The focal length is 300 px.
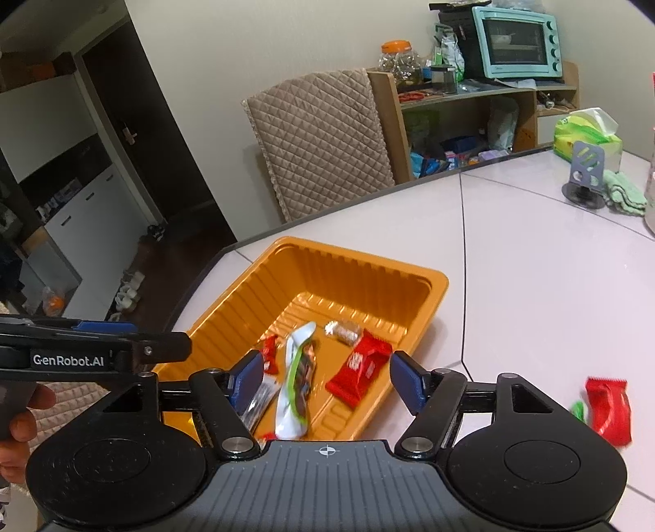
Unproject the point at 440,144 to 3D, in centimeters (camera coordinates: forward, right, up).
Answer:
(115.5, 49.0, 59.3)

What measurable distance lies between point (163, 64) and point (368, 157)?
2.985 ft

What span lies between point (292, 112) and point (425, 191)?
0.648 m

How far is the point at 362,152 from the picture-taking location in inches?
39.64

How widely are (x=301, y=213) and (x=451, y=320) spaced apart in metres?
0.887

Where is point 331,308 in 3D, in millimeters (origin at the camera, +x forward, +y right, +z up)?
(357, 6, -30)

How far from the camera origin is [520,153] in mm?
512

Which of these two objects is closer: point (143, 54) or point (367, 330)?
point (367, 330)

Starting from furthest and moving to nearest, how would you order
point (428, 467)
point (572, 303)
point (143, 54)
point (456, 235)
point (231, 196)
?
1. point (143, 54)
2. point (231, 196)
3. point (456, 235)
4. point (572, 303)
5. point (428, 467)

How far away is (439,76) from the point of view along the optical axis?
814 millimetres

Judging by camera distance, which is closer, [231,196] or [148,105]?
[231,196]

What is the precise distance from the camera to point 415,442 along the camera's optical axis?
0.059 metres

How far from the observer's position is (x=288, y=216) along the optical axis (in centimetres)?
110.3

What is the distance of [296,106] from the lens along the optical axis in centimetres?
89.6

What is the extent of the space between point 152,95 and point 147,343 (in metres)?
2.847

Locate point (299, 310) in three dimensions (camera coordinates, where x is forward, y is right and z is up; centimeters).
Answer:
(36.7, -3.2, -3.4)

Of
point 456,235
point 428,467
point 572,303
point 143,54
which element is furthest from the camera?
point 143,54

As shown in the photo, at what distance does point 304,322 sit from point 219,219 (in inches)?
92.37

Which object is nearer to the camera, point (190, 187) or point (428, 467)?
point (428, 467)

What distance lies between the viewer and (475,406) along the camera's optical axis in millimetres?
81

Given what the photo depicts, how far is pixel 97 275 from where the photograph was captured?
1784 millimetres

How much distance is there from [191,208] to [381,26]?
245.1 cm

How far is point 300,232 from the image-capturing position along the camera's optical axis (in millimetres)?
501
